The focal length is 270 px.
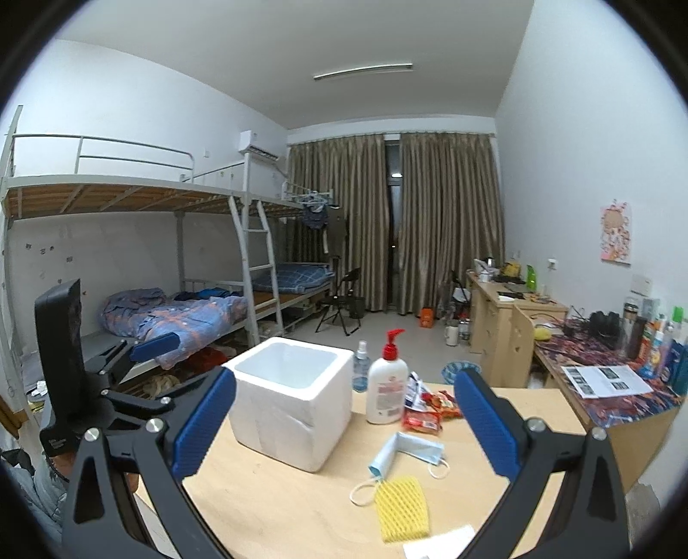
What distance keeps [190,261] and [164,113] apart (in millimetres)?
1680

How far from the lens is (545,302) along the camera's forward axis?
145.9cm

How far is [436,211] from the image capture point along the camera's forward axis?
335.9cm

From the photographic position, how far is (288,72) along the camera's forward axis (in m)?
2.215

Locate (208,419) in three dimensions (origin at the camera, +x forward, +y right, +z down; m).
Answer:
(0.078, -0.049, 0.046)

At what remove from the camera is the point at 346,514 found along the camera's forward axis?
27.1 cm

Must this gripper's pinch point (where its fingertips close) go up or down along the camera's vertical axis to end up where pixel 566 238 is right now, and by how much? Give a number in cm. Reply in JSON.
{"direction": "up", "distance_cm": 42.0}

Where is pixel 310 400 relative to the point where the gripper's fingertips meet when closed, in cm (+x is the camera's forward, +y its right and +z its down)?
(19.0, -4.5, 10.1)

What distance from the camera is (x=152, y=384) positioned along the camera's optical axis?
1.358 m

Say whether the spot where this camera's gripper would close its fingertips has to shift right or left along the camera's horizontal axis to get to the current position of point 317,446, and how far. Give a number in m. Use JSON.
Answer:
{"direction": "left", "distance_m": 0.041}

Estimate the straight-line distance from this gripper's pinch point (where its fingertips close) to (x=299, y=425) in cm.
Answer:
25.6

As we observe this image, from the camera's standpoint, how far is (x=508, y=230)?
2860mm

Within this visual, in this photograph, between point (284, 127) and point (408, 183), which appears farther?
point (284, 127)

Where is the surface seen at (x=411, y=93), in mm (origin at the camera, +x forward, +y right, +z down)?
(2633, 877, -2602)

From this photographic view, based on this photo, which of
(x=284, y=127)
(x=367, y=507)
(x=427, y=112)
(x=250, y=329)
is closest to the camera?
(x=367, y=507)

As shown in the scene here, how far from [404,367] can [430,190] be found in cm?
343.6

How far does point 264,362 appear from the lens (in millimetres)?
477

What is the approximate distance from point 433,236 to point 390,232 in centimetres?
66.1

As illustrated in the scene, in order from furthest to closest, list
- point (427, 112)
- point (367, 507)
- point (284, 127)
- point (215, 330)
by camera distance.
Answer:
1. point (284, 127)
2. point (427, 112)
3. point (215, 330)
4. point (367, 507)

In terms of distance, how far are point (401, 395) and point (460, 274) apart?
10.892 ft

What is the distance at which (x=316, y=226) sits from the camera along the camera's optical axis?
9.887ft

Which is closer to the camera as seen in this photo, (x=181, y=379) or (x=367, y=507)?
(x=367, y=507)

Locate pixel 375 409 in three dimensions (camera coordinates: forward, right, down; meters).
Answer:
(0.473, 0.060, 0.223)

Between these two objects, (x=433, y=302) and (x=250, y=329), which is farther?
(x=433, y=302)

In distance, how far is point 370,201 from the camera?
3650 millimetres

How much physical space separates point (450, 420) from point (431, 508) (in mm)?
231

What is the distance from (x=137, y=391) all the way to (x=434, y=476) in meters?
1.913
